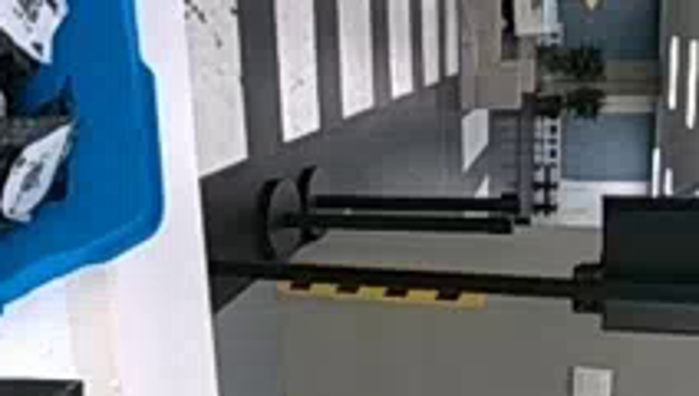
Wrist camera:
(1) How far is the spot at (621, 354) from me, looking through this camera? [metres] Answer in JSON.
Solution: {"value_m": 2.44}
(2) Which would the camera see as farther away: the spot at (341, 272) or the spot at (479, 140)? Answer in JSON.
Solution: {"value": "spot at (479, 140)"}
(3) Let me know the depth of the spot at (420, 11). [metres] Answer in JSON.
Solution: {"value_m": 4.97}
(4) How far is the spot at (239, 146) from me, looking through this camera? [metres] Answer in JSON.
Solution: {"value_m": 2.46}
(5) I want to know how far the spot at (285, 361) is from the camera. [metres] Answer in JSON.
Solution: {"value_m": 2.85}
(6) Tell me the distance between the camera and the spot at (374, 209). [metres] Answer in JSON.
Solution: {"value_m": 3.17}
(7) Distance of the spot at (420, 11) relative to the spot at (374, 209)? [metres] Answer in JSON.
Solution: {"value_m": 2.29}
